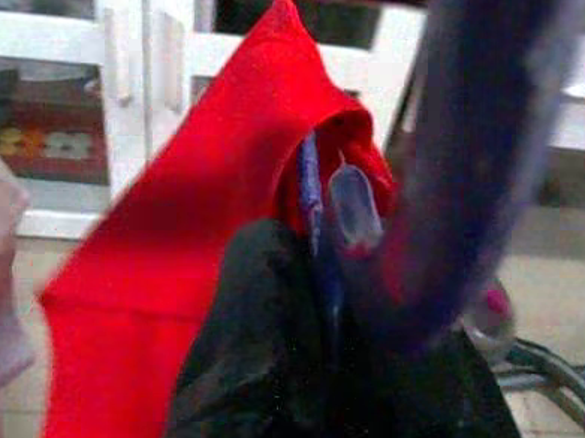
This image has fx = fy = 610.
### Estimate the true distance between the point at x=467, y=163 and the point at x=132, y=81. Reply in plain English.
Looks like 75.2 cm.

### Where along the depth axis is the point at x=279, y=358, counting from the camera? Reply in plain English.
That's 6.2 cm.

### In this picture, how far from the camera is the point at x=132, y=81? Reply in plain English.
The point at x=132, y=81 sits about 75.8 cm away.

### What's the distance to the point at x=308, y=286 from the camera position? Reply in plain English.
7.4 cm, roughly.

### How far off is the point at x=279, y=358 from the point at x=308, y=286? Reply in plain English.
Around 1.4 cm, point to point.

